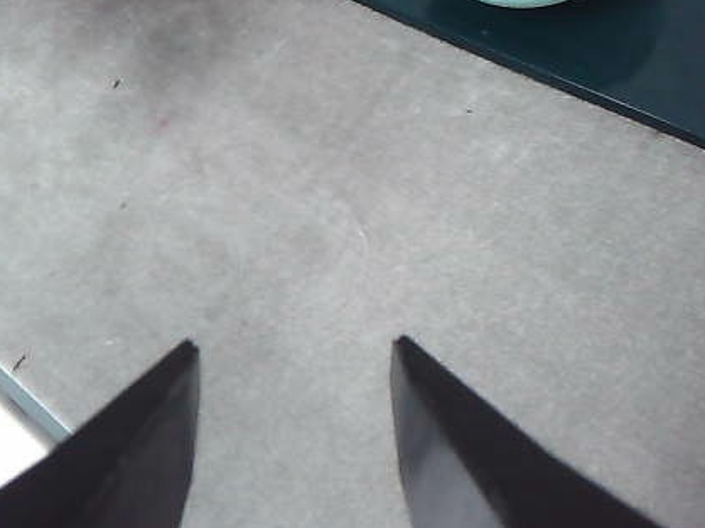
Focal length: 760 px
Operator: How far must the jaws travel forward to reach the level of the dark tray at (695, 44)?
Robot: 22.6 cm
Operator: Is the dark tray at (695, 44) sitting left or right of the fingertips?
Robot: right
